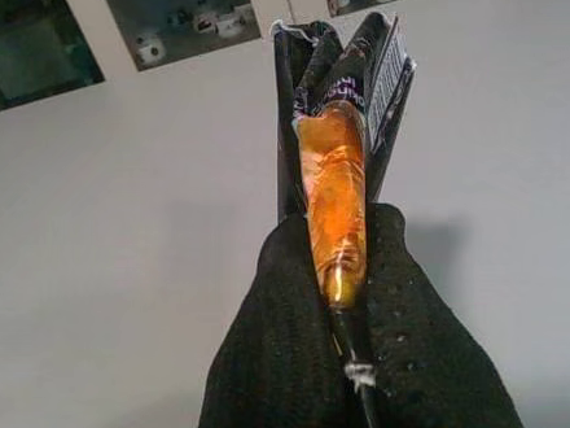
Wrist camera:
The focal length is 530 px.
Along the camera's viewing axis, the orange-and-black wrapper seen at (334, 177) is 8.3 cm out.
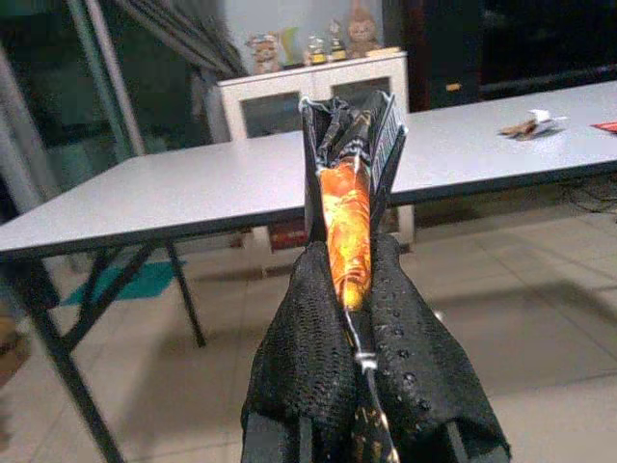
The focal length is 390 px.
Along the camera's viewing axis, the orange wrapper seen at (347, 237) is 8.2 cm out.
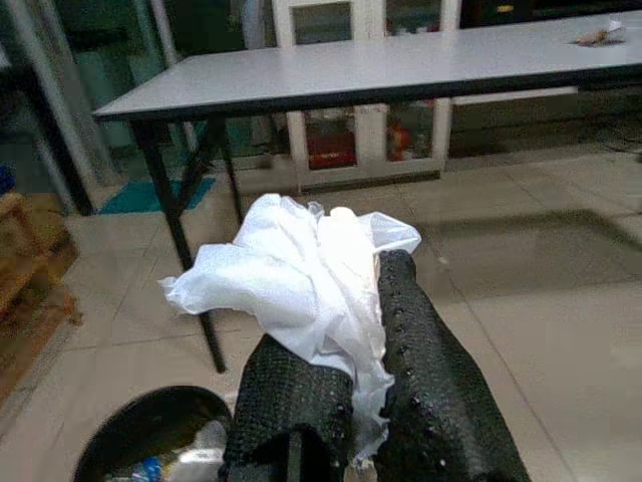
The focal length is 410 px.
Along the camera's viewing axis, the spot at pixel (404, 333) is 6.3 cm out.
